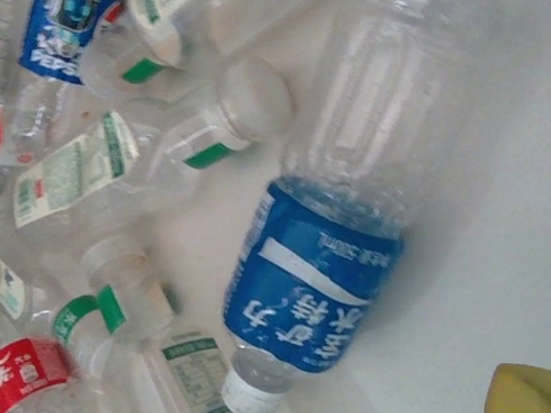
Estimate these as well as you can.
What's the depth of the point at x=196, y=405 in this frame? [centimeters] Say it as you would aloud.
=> Twenty-six centimetres
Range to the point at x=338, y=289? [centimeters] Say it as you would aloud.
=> Twenty-one centimetres
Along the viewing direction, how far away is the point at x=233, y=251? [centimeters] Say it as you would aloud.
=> Thirty centimetres
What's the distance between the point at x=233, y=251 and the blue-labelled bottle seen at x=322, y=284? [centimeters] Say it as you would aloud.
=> Eleven centimetres
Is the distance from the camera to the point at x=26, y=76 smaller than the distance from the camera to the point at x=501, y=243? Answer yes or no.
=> No
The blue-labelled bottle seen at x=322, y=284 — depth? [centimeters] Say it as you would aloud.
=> Twenty centimetres
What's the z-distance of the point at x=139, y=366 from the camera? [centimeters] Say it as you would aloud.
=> Twenty-seven centimetres
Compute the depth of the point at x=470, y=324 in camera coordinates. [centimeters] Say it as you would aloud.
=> Twenty-three centimetres
